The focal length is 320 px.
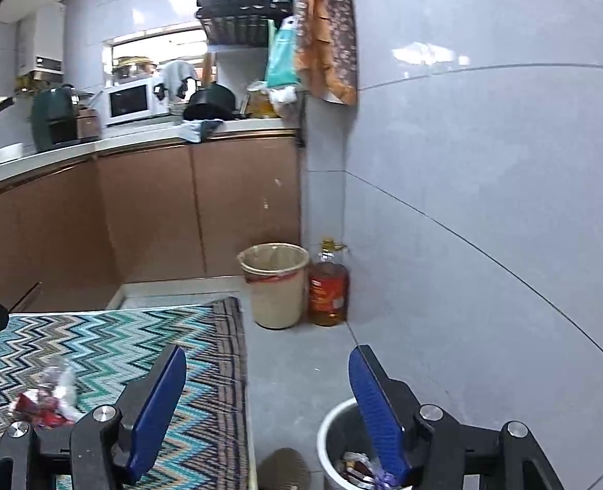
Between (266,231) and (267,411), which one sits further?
(266,231)

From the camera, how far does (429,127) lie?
592 millimetres

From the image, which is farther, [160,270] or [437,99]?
[160,270]

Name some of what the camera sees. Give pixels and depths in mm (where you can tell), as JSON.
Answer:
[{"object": "oil bottle", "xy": [328, 290], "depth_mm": 1227}, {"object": "slipper", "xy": [285, 478], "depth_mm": 649}, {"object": "beige lined bin", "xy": [275, 284], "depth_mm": 1156}, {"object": "small grey bin", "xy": [354, 484]}, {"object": "cloth", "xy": [169, 333], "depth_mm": 477}]

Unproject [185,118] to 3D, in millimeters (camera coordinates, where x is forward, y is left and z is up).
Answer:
(1277, 504, 577)

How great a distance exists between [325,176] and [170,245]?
2.521 ft

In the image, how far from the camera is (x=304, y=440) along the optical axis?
76.8 cm

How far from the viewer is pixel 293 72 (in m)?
0.980

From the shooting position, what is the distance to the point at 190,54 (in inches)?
64.01

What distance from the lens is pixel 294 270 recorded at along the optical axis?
115.0cm

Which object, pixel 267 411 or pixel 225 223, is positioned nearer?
pixel 267 411

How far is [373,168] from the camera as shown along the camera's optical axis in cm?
92.4

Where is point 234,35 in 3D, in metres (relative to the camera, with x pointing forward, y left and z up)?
(1.339, 0.308, 1.082)

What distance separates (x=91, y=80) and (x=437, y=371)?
88.35 inches

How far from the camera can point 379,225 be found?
3.039 feet

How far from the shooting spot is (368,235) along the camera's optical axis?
1.019m

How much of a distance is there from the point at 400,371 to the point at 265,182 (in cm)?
93.8

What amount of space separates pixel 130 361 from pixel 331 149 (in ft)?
3.307
